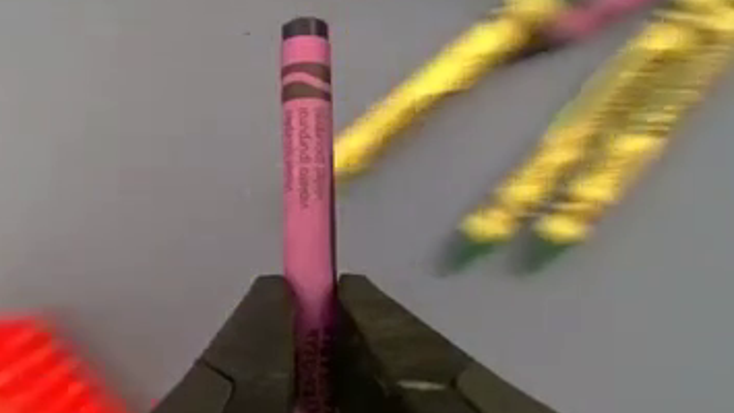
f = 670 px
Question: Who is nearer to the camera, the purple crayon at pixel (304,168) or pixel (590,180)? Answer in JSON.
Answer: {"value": "purple crayon at pixel (304,168)"}

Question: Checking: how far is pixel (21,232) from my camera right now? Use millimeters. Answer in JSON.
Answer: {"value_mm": 189}

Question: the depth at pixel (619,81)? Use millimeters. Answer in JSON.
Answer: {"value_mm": 179}

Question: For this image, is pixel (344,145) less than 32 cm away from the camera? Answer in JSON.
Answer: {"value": true}

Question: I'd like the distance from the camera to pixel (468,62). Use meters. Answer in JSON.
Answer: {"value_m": 0.178}

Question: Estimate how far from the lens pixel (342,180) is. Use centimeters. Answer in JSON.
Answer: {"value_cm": 18.3}

